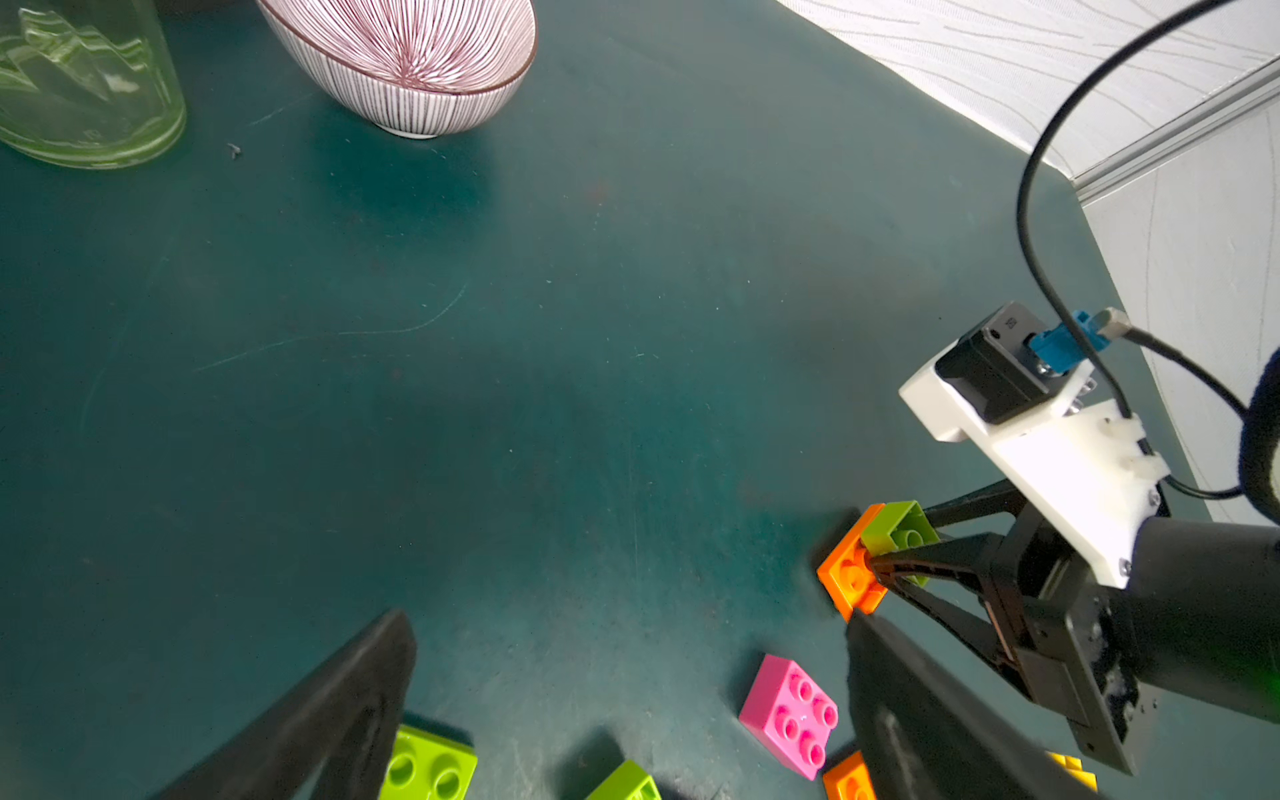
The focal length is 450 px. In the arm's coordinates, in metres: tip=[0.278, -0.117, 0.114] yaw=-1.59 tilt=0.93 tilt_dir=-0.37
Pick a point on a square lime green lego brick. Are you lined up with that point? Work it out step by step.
Square lime green lego brick: at (433, 765)
Going straight down, the gripper lands at: (529, 613)
Gap right in the picture: about -0.029 m
Gap up in the picture: about -0.042 m
Picture right, in the arm's axes = (cos(yaw), sin(yaw)) = (cos(-1.59), sin(-1.59)) = (-0.019, -1.000)
Picture up, in the arm's axes = (-sin(yaw), cos(yaw)) = (1.000, -0.019)
Move = gap right * picture right + gap up * picture up = -0.029 * (-0.019, -1.000) + (-0.042) * (1.000, -0.019) = (-0.041, 0.030) m
New position = tip + move = (0.278, -0.117) + (-0.041, 0.030) = (0.237, -0.087) m
Distance to move = sqrt((-0.041)^2 + 0.030^2) = 0.051 m
Lined up (within 0.02 m)? 0.051 >= 0.02, so no
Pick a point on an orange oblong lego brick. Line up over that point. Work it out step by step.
Orange oblong lego brick: at (847, 576)
Going straight down, the gripper lands at: (529, 613)
Gap right in the picture: about 0.168 m
Gap up in the picture: about 0.014 m
Picture right, in the arm's axes = (cos(yaw), sin(yaw)) = (cos(-1.59), sin(-1.59)) = (-0.019, -1.000)
Picture up, in the arm's axes = (-sin(yaw), cos(yaw)) = (1.000, -0.019)
Move = gap right * picture right + gap up * picture up = 0.168 * (-0.019, -1.000) + 0.014 * (1.000, -0.019) = (0.011, -0.168) m
New position = tip + move = (0.278, -0.117) + (0.011, -0.168) = (0.289, -0.285) m
Distance to move = sqrt(0.011^2 + (-0.168)^2) = 0.168 m
Lined up to begin with (within 0.02 m)? 0.168 >= 0.02, so no
